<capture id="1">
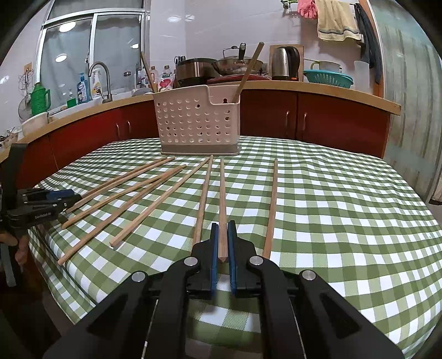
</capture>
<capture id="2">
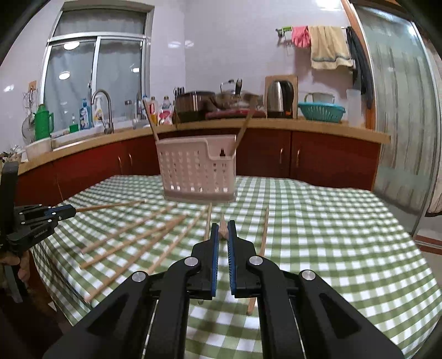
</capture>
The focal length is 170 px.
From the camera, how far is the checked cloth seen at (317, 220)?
Around 288 millimetres.
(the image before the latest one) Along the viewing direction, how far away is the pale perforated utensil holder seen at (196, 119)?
Around 311 millimetres.
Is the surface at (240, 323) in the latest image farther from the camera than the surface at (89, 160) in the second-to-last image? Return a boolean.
False
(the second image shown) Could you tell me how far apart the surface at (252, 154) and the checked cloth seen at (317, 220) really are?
Around 515 millimetres.
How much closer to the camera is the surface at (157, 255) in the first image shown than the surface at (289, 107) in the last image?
618 millimetres.
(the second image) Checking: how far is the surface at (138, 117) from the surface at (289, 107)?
Around 1145 millimetres.
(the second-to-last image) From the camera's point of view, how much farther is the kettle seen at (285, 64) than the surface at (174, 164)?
Around 319 millimetres.
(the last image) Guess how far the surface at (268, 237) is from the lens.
Around 260 millimetres.
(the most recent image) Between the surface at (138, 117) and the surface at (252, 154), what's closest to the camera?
The surface at (252, 154).
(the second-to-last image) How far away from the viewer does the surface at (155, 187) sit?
Around 237 millimetres.
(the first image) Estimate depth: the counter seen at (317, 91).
Around 454 millimetres.
